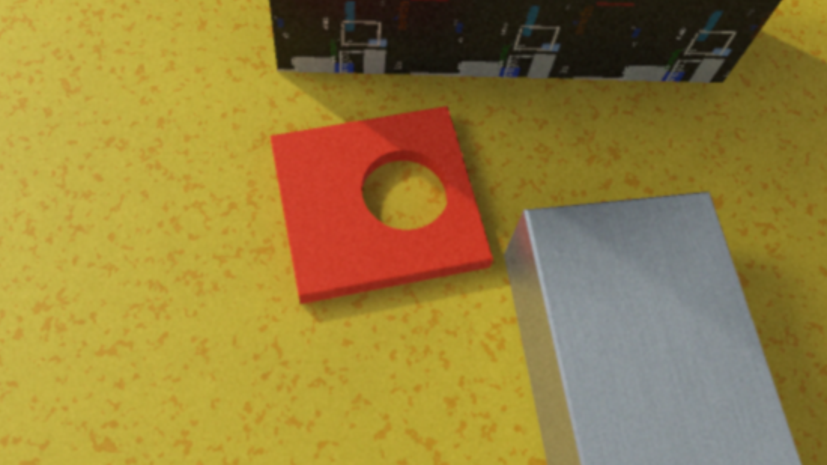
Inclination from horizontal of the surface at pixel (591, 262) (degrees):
0
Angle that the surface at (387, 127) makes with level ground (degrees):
0
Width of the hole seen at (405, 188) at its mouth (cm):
3.0
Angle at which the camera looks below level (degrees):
67
